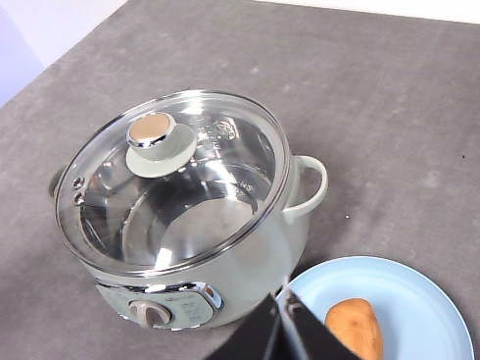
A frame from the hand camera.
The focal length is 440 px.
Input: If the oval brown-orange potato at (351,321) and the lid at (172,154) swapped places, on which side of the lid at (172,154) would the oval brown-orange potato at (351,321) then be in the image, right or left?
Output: Left.
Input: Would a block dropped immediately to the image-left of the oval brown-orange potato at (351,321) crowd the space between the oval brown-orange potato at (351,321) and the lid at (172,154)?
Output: Yes.
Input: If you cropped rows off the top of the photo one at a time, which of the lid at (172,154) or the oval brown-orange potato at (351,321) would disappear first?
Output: The lid.
